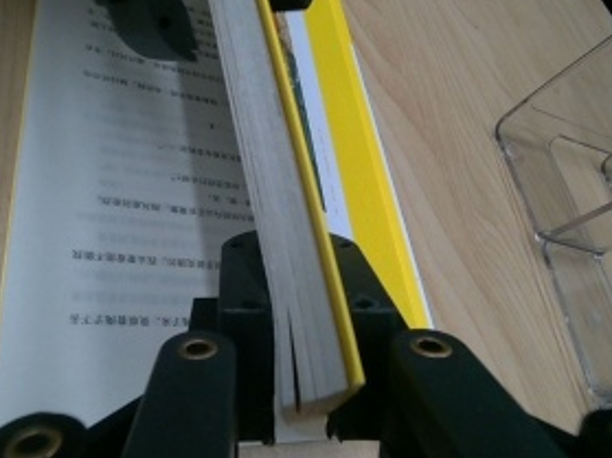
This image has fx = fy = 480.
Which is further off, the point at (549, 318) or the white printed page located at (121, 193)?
the point at (549, 318)
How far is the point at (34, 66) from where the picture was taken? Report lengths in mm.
163 mm
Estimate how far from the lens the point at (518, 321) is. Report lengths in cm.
23.2 cm
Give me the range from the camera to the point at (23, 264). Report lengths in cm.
13.1 cm
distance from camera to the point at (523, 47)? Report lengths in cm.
38.4 cm
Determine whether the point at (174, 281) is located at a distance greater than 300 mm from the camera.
nope
